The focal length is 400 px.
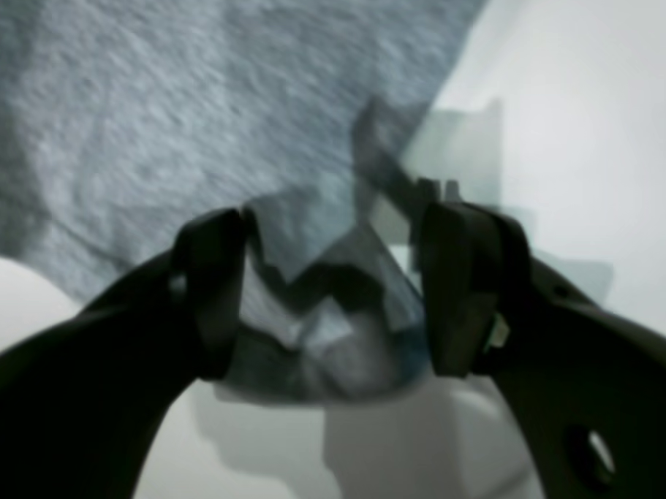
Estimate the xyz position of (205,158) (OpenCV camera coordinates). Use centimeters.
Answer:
(-4.1, -2.9, 13.0)

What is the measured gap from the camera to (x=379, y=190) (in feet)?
0.424

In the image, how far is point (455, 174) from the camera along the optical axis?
0.426 feet

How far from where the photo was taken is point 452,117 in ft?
0.406

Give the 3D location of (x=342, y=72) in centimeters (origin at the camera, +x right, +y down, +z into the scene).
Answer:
(0.3, -5.3, 11.9)

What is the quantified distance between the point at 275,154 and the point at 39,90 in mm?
82

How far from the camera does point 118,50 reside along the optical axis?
4.92 inches

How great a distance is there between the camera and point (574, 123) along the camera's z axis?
0.121 m

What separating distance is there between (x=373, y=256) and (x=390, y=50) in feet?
0.205

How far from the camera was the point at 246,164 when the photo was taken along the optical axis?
0.129 m

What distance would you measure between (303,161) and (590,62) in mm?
89

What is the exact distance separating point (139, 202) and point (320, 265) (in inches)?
2.56

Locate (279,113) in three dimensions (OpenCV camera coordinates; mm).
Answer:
(-16, -42, 124)

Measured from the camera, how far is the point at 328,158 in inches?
4.96

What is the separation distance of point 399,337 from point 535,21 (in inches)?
4.12

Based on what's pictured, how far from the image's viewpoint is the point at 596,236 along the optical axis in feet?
0.432

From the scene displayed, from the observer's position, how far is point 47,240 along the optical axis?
5.74 inches

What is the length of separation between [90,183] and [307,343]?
93mm
